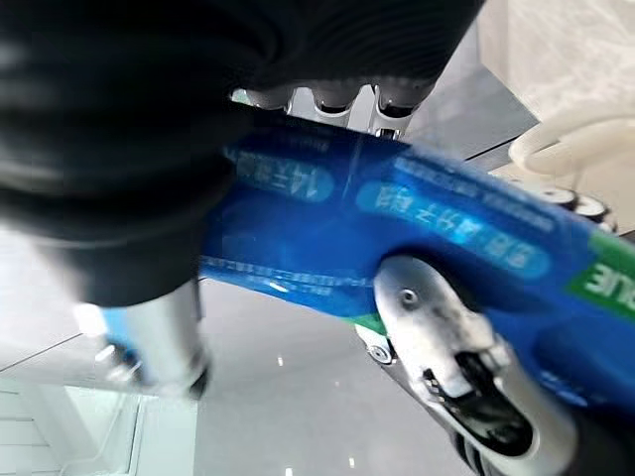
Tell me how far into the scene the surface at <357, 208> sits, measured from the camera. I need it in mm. 118
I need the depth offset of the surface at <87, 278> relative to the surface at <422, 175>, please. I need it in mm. -39
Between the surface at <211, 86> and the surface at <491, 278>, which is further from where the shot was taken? surface at <491, 278>
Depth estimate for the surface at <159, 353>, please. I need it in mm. 90
